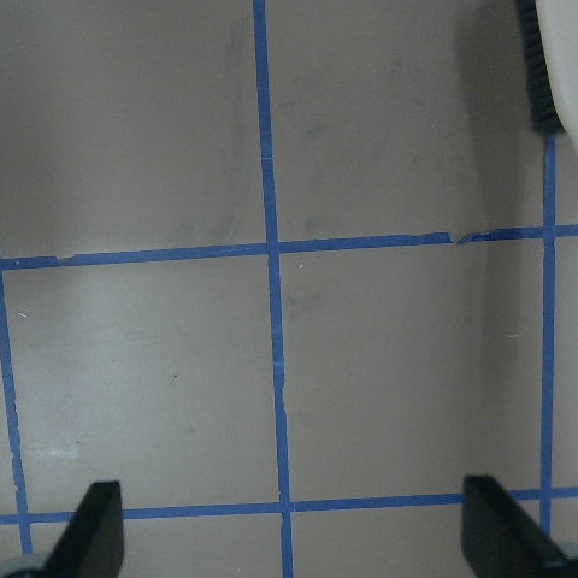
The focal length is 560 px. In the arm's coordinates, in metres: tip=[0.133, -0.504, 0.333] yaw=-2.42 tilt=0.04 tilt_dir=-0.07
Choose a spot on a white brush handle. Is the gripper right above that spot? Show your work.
White brush handle: at (567, 21)
Where the gripper would land: (274, 330)
Offset right in the picture ~ 0.217 m
Offset up in the picture ~ 0.236 m
Picture right, in the arm's axes = (cos(yaw), sin(yaw)) = (cos(-2.42), sin(-2.42)) = (-0.751, -0.661)
Picture up, in the arm's axes = (-sin(yaw), cos(yaw)) = (0.661, -0.751)
Move = offset right * picture right + offset up * picture up = 0.217 * (-0.751, -0.661) + 0.236 * (0.661, -0.751) = (-0.007, -0.321) m
Goal = tip + move = (0.133, -0.504) + (-0.007, -0.321) = (0.126, -0.825) m
Distance to move = sqrt((-0.007)**2 + (-0.321)**2) = 0.321 m
Lined up (within 0.02 m)? 0.321 >= 0.02, so no
